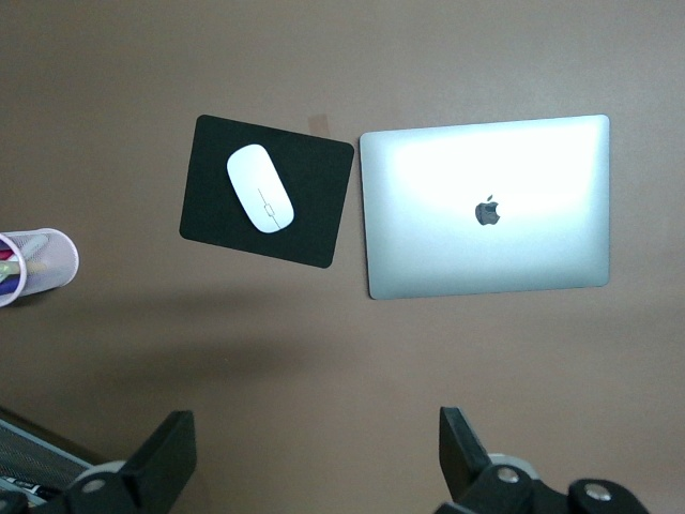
1. In the wrist view, how should the gripper be shifted to sit in line with the laptop?
18.8 cm right, then 9.7 cm up
2. How far forward must the end effector still travel before its fingertips draw even with the laptop?
36.3 cm
